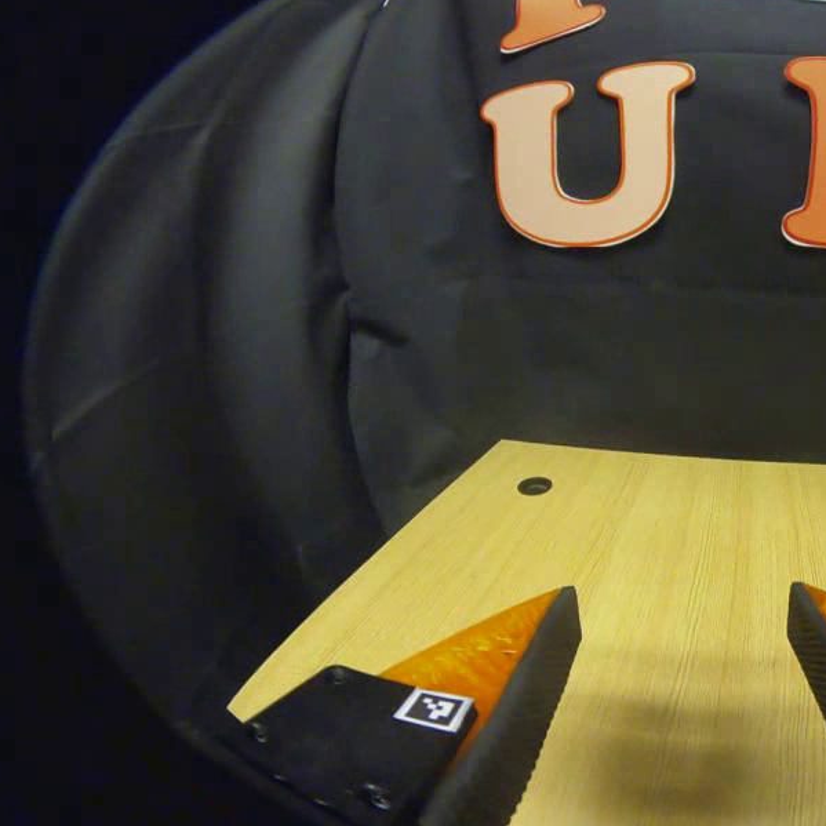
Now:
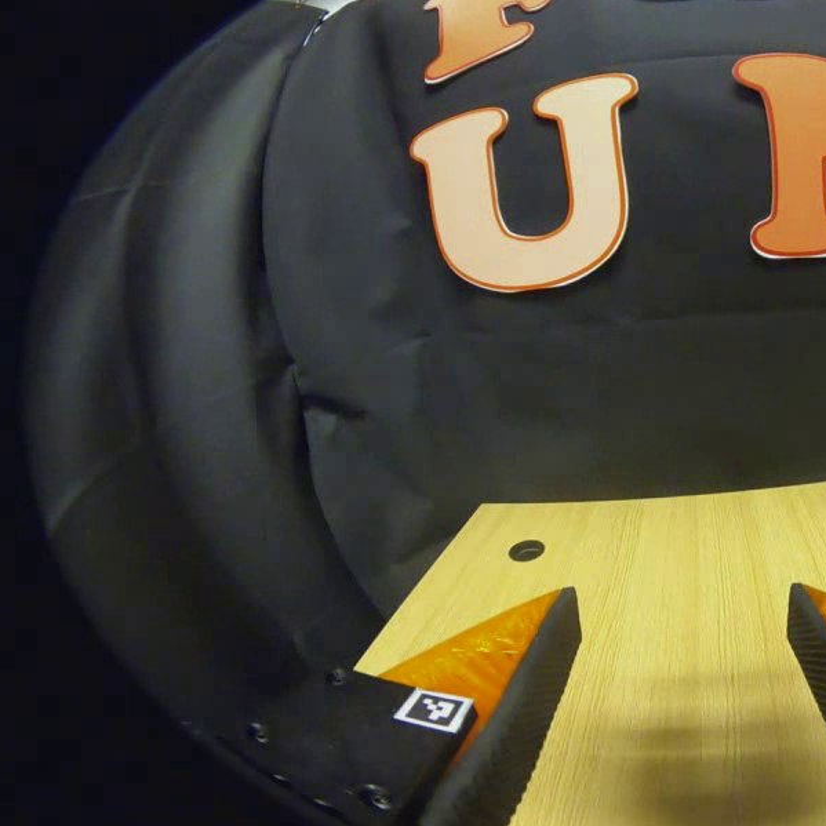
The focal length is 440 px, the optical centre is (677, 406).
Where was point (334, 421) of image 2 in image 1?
[377, 346]
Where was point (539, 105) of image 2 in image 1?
[603, 83]
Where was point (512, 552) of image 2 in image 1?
[520, 486]
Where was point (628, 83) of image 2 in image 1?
[686, 71]
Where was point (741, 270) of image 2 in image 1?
[769, 253]
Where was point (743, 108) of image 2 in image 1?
[791, 105]
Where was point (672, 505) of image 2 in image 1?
[674, 461]
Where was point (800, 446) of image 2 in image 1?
[801, 423]
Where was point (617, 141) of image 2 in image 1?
[670, 123]
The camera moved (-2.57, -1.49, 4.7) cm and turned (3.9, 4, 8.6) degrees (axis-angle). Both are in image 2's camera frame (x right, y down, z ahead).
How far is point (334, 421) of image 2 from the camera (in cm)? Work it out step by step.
In image 1: (377, 346)
Lens distortion: too large to triangulate
Depth ≈ 46.3 cm
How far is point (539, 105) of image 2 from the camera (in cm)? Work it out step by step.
In image 1: (603, 83)
Lens distortion: too large to triangulate
Depth ≈ 36.9 cm
